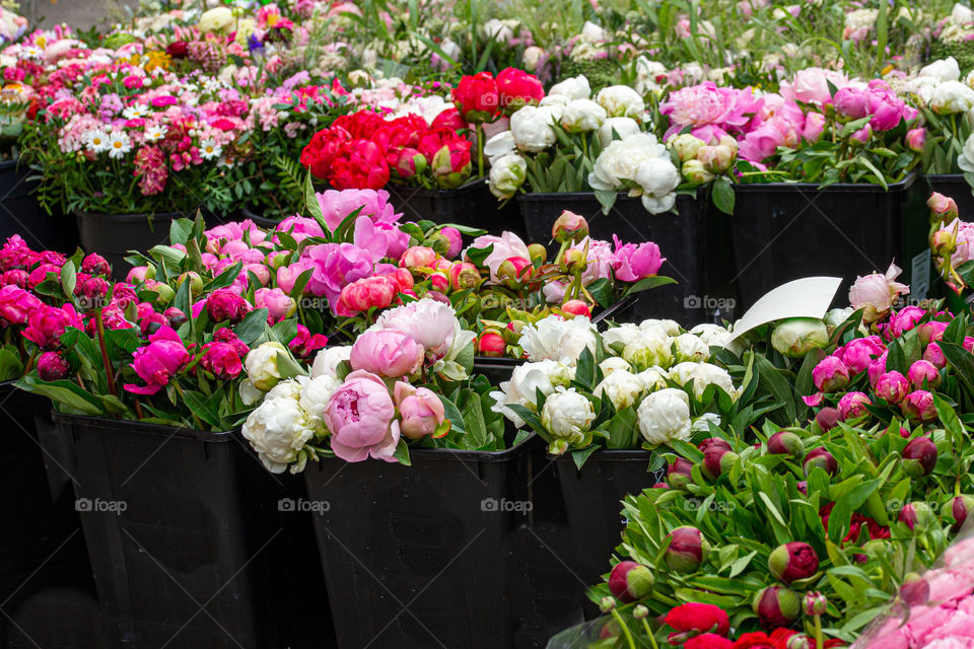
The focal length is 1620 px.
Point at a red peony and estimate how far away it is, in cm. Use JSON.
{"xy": [699, 619], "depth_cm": 140.1}
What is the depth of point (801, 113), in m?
2.762
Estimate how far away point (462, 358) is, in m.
1.993
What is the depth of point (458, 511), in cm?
188.5
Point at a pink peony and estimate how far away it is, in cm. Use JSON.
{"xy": [362, 419], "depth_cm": 179.1}
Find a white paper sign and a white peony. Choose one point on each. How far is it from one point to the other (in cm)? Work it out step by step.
White paper sign: pixel (790, 302), depth: about 186.5 cm
White peony: pixel (279, 430), depth: about 183.6 cm
Difference in the image plane: about 60.4 cm
Depth difference = 186.5 - 183.6 = 2.9 cm
Total distance = sqrt(difference in the image plane^2 + depth difference^2) = sqrt(60.4^2 + 2.9^2) = 60.5 cm
